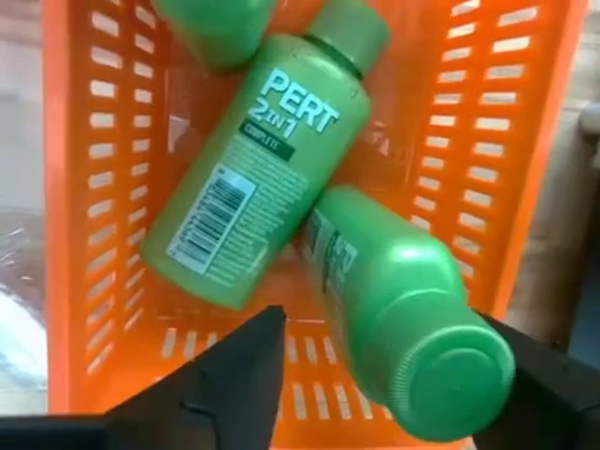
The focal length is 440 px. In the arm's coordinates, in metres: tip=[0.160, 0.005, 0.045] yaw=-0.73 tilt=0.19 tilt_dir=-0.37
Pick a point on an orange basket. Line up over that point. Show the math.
Orange basket: at (79, 203)
Where the gripper would land: (371, 320)
Error right in the picture ≈ -0.066 m
Error up in the picture ≈ 0.029 m
Picture right, in the arm's axes = (cos(yaw), sin(yaw)) = (cos(-0.73), sin(-0.73)) = (0.745, -0.667)
Picture up, in the arm's axes = (-sin(yaw), cos(yaw)) = (0.667, 0.745)
Move = error right × picture right + error up × picture up = -0.066 × (0.745, -0.667) + 0.029 × (0.667, 0.745) = (-0.030, 0.066) m
Goal = tip + move = (0.160, 0.005) + (-0.030, 0.066) = (0.130, 0.071) m
Distance to move = √((-0.030)² + 0.066²) = 0.072 m
Lined up before the move (within 0.02 m)? 0.072 ≥ 0.02, so no
